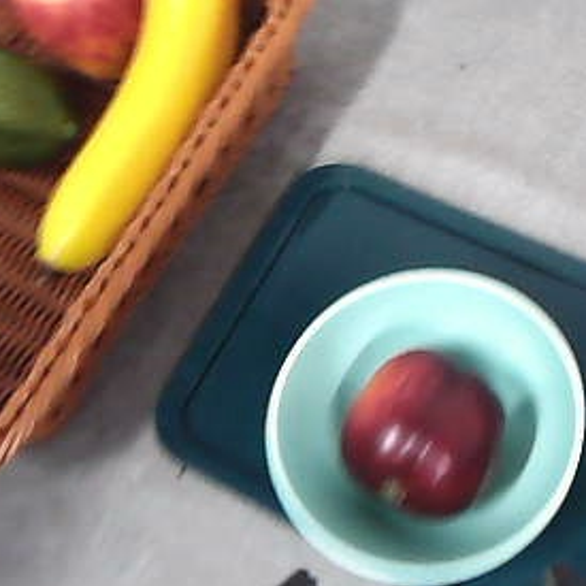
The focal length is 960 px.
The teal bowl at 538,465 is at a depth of 372 mm.
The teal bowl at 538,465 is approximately 119 mm in width.
